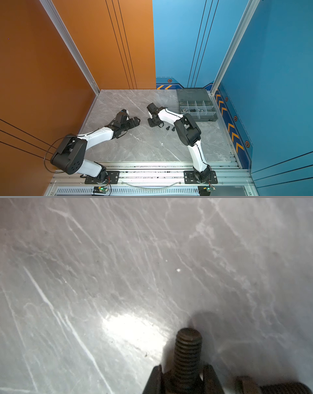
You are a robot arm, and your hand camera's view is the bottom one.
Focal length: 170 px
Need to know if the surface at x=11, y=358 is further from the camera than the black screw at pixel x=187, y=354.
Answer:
yep
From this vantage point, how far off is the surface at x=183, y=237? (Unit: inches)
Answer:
3.3
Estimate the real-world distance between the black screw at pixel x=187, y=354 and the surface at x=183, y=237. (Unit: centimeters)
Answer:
5.6
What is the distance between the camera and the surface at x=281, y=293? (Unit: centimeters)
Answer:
7.4
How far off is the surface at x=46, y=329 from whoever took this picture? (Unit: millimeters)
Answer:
130
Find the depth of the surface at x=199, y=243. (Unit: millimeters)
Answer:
82
